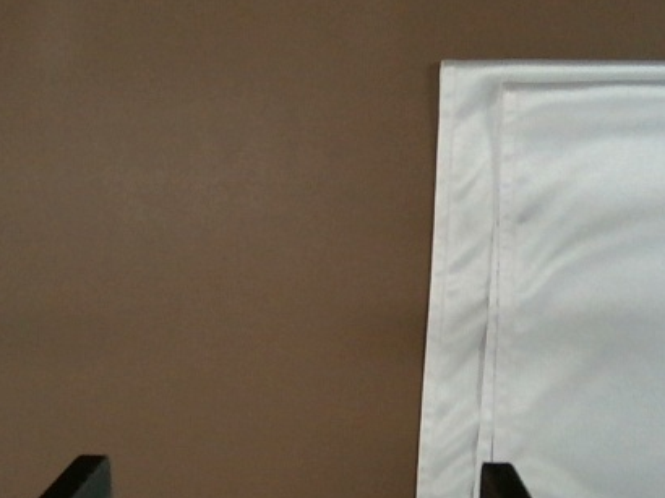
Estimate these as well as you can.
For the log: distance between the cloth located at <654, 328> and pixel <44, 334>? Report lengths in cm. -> 46.0
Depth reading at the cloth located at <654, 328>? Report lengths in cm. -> 45.3
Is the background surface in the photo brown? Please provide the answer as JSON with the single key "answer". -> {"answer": "yes"}
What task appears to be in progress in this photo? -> The gripper appears to be handling or folding a piece of fabric.
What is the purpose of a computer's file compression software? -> File compression software reduces the size of files so that they take up less storage space and can be transferred more quickly.
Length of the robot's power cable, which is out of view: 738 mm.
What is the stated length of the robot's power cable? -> The stated length of the robot's power cable is 738 mm.
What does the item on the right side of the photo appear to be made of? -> It appears to be made of a smooth, slightly shiny fabric.
